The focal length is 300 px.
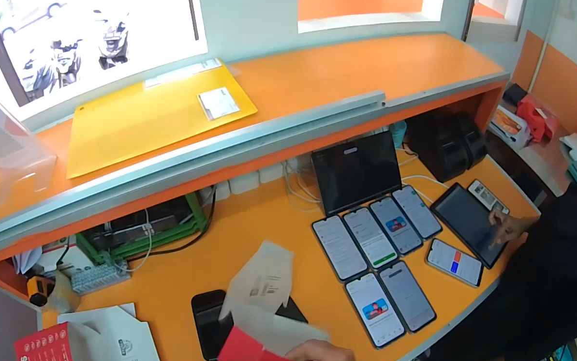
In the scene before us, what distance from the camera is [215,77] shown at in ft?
1.849

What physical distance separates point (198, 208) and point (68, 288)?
14.88 inches

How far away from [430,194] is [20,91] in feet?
8.289

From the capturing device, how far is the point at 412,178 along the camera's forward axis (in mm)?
806

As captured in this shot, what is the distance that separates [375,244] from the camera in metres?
0.679

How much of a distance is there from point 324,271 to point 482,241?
0.454 metres

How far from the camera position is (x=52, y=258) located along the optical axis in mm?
483

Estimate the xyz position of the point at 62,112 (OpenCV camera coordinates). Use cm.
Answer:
(-47.8, -14.5, 48.6)

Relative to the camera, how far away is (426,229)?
0.707m

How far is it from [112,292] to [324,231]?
0.525 meters

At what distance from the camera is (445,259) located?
0.646m

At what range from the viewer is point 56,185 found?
0.396 metres

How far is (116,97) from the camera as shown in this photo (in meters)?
0.518

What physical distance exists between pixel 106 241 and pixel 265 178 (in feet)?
1.451

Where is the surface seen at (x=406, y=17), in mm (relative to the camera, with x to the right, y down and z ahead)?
(410, -529, 822)

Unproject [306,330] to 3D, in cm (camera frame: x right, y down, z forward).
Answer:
(3.9, 27.2, 49.3)

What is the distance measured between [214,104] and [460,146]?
2.409 ft

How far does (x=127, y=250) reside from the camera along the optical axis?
0.596 m
